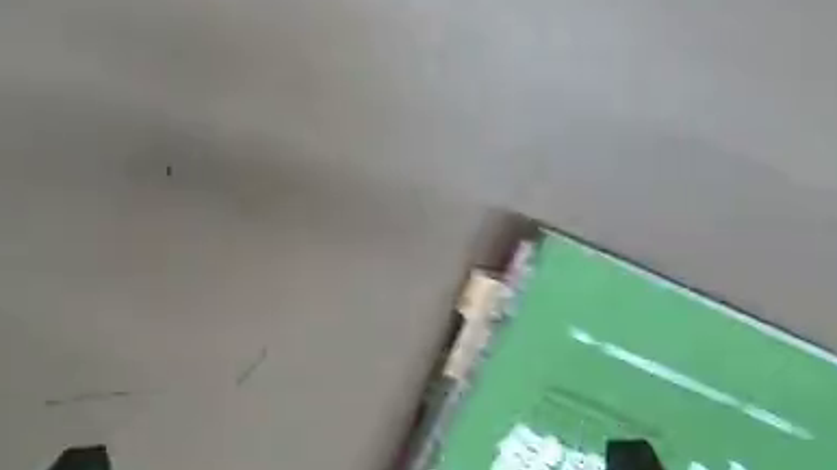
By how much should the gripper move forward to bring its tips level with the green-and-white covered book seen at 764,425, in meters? Projected onto the approach axis, the distance from the fingertips to the green-and-white covered book seen at 764,425 comes to 0.195 meters.
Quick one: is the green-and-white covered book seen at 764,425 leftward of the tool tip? No.
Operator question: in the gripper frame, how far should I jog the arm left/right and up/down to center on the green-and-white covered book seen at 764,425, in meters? In the gripper frame, pointing the fingers straight at the green-and-white covered book seen at 764,425 calls for a shift of 0.159 meters to the right and 0.085 meters down.
